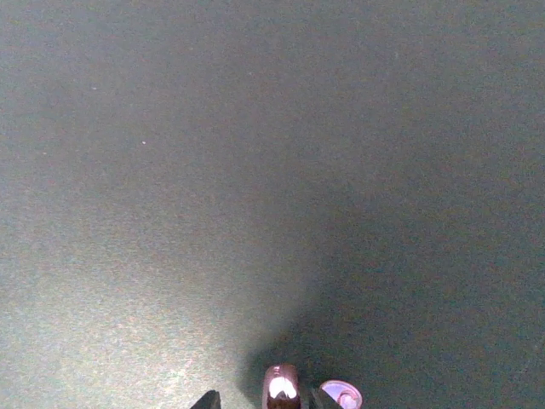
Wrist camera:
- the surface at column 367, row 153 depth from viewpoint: 127 mm.
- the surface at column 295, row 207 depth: 128 mm.
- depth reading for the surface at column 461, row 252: 118 mm.
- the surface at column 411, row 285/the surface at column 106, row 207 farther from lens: The surface at column 106, row 207.
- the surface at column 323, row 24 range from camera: 137 mm.
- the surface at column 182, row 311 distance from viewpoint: 128 mm.
